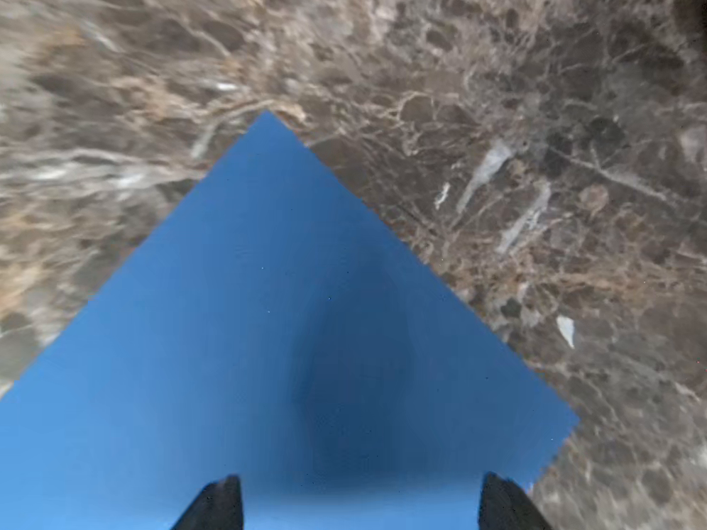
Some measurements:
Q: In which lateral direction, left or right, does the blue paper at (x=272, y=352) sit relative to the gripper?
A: Left.
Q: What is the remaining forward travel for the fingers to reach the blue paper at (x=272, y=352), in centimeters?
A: About 3.8cm.
